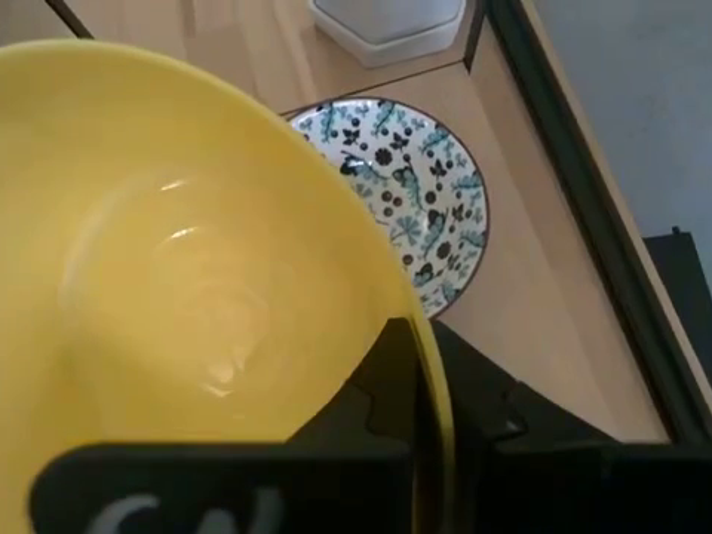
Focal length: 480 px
Work out which of the spot at pixel x=5, y=281 and the spot at pixel x=478, y=132 is closer to the camera. -> The spot at pixel x=5, y=281
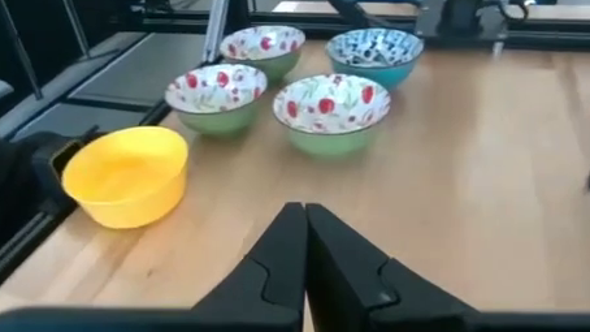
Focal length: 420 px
Work out which of the spot at pixel x=568, y=274 and the spot at pixel x=129, y=108 is closer to the camera. -> The spot at pixel x=568, y=274
